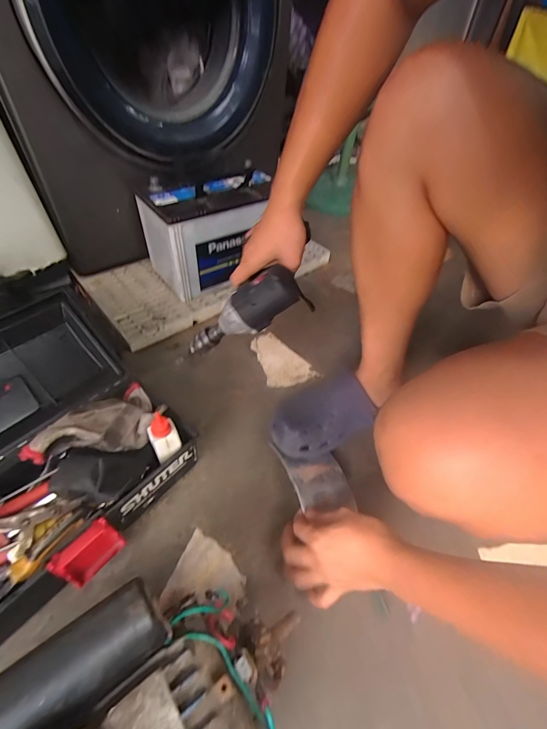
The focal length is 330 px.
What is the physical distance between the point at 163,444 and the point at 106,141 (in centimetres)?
53.8

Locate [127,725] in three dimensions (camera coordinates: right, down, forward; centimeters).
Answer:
(-10.4, 25.7, 23.8)

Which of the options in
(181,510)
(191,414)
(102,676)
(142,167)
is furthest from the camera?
(142,167)

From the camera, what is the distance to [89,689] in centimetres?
24.2

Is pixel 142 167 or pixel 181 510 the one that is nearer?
pixel 181 510

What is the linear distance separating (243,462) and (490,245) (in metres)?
0.461

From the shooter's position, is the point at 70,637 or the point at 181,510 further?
the point at 181,510

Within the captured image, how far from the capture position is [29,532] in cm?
41.4

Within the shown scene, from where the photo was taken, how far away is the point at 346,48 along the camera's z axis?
33.6 cm

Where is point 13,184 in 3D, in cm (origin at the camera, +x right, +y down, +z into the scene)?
(-49.9, -34.6, 64.2)

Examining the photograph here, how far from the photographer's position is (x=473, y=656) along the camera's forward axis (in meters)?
0.405

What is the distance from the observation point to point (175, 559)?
46.2 cm

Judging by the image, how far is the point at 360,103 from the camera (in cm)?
37.9

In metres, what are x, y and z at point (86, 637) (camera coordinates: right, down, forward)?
(-0.143, 0.209, 0.256)

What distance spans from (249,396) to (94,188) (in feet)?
1.669

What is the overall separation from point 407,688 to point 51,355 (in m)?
0.676

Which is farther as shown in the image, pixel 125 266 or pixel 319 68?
pixel 125 266

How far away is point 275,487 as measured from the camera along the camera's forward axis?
0.540 metres

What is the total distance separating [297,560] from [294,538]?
3.0 centimetres

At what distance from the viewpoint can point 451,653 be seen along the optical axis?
0.409 meters

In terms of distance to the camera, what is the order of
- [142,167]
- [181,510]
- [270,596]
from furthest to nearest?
[142,167]
[181,510]
[270,596]

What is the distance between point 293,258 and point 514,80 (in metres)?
0.269

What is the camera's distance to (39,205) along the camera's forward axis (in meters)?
0.717
